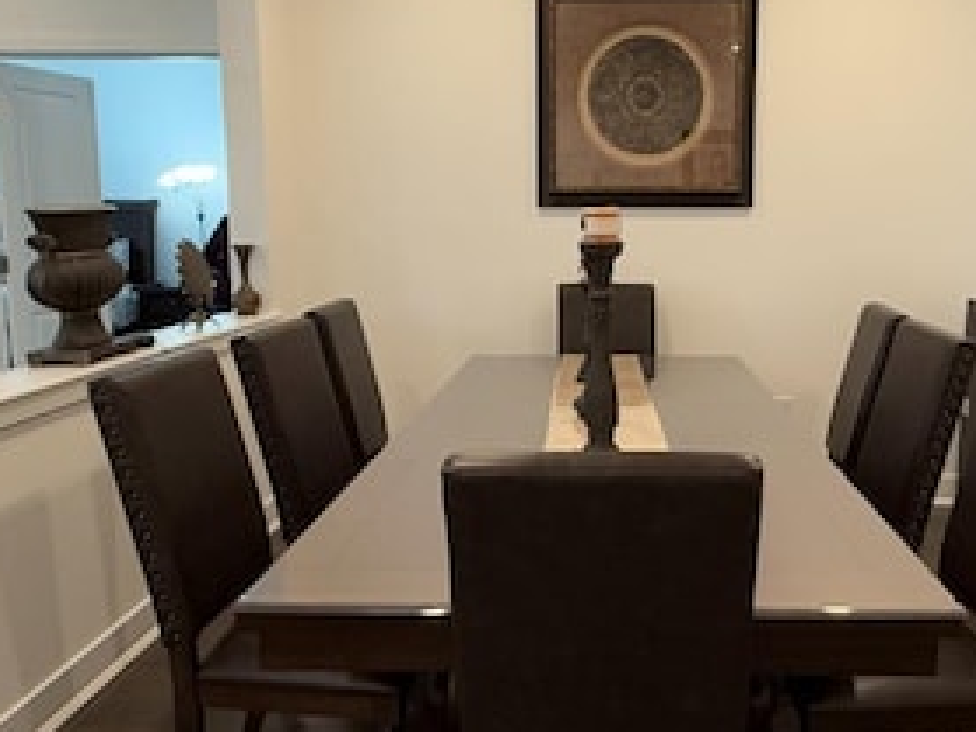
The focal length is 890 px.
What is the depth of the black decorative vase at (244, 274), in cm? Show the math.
Opposite edges: (246, 243), (246, 316)
Actual size ≈ 27.4 cm
Size in pixels = 316 - 243 = 73 px
Depth = focal length · actual size / size in pixels = 890 · 27.4 / 73 = 334.1 cm
